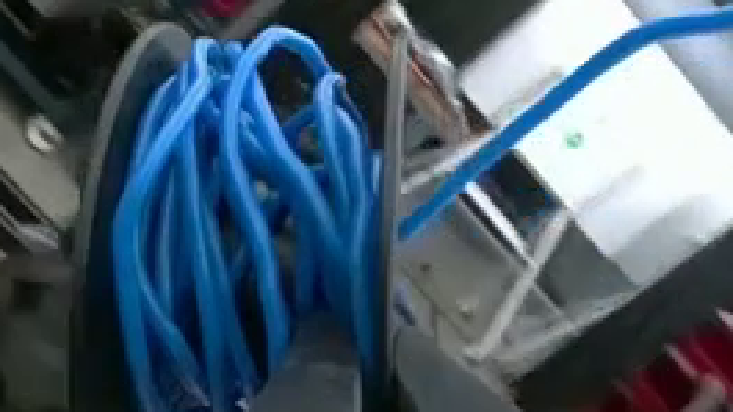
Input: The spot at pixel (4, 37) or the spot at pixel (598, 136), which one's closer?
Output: The spot at pixel (4, 37).
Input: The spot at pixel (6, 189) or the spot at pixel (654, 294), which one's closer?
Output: The spot at pixel (6, 189).
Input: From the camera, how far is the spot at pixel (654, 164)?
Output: 5.24 metres.
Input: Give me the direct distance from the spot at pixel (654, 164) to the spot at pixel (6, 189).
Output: 4.84 metres.
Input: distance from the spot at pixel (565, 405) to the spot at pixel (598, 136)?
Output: 1.51 metres.
